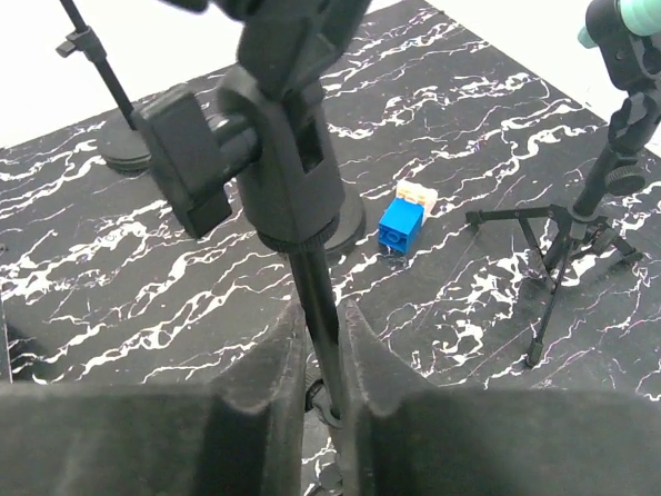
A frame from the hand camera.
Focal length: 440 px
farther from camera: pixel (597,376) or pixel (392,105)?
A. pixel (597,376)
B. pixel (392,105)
B.
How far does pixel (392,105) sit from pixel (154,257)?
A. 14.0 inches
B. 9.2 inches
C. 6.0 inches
A.
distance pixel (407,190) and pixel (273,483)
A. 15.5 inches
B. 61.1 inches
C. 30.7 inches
A.
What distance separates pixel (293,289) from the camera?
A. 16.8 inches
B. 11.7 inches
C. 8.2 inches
A.
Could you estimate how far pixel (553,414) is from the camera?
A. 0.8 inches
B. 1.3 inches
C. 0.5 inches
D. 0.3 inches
B.
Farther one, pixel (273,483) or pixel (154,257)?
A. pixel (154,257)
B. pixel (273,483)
A.
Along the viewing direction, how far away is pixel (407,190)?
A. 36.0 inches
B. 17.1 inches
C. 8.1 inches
B.
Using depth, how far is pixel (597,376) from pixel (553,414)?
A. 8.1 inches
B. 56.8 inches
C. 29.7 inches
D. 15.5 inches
D.
